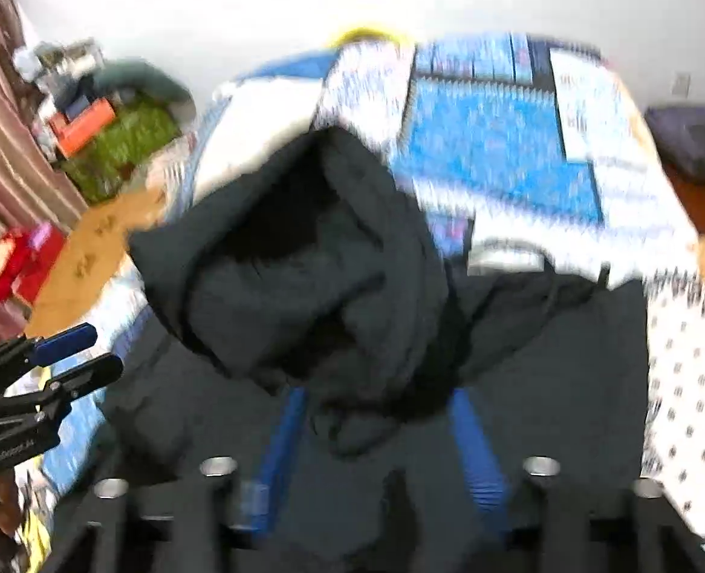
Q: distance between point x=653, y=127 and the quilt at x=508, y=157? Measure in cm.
around 105.7 cm
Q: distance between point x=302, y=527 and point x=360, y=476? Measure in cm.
around 5.0 cm
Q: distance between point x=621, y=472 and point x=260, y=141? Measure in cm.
around 61.2 cm
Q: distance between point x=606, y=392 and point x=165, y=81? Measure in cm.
around 180.8 cm
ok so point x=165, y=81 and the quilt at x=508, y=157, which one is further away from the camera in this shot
point x=165, y=81
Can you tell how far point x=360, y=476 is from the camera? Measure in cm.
around 20.8 cm
